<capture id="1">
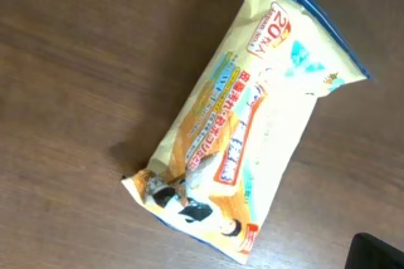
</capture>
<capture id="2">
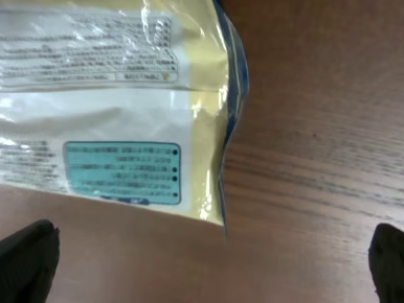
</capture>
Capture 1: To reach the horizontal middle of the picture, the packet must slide left.
